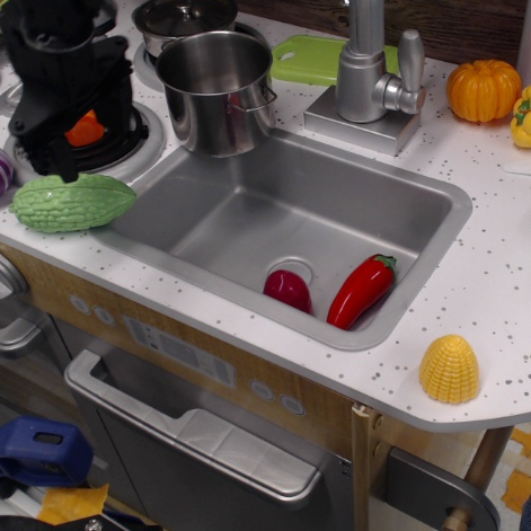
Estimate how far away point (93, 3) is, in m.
0.382
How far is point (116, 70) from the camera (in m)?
0.463
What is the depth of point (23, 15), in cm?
39.8
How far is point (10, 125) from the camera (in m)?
0.410
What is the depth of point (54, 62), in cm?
40.0
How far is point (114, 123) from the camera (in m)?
0.501
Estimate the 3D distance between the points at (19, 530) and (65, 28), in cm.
26.3
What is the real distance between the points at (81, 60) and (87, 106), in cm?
4.7
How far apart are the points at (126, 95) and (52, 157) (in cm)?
7.1
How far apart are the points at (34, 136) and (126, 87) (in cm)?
7.4
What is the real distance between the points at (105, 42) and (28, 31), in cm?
7.1
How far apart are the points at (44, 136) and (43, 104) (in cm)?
2.0
